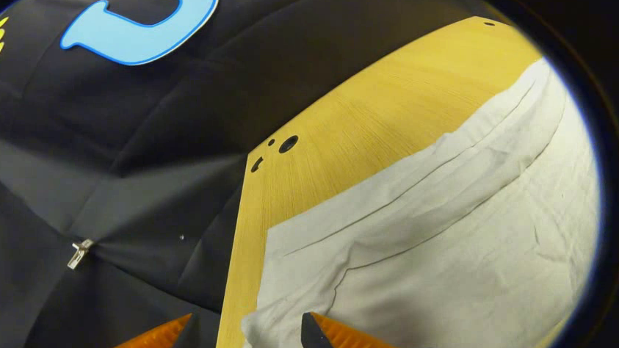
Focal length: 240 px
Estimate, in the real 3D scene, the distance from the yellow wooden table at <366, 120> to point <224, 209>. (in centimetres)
Straight line: 43.0cm.

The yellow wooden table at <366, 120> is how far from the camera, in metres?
I'd say 0.349m.

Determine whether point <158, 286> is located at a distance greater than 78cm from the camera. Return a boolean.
false

